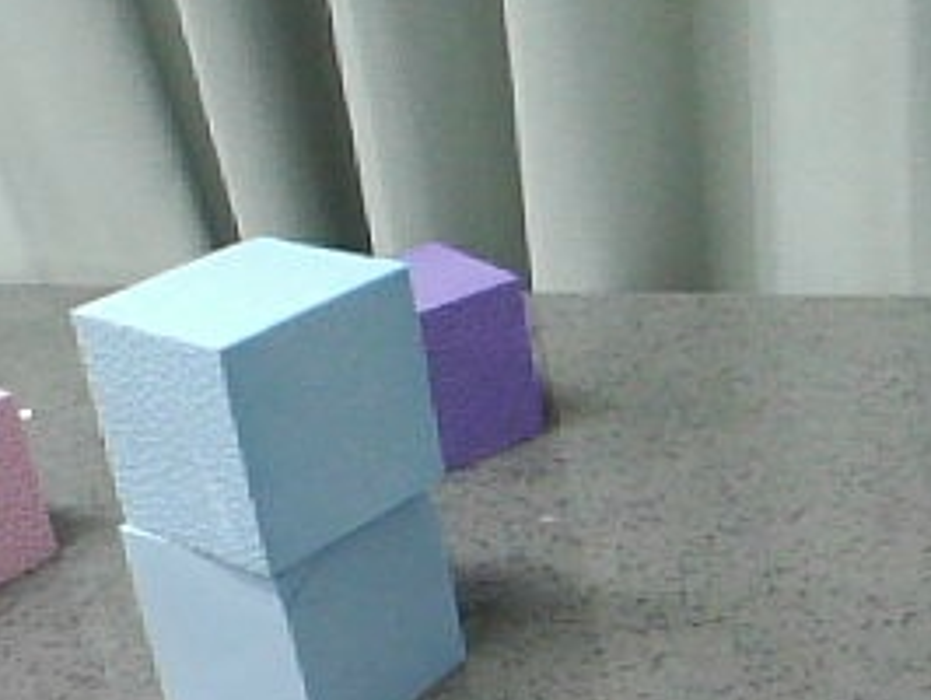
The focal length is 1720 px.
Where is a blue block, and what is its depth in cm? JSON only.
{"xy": [260, 372], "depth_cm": 39.7}
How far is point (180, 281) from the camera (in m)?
0.43
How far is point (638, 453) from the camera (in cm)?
58.9
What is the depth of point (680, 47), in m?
0.71
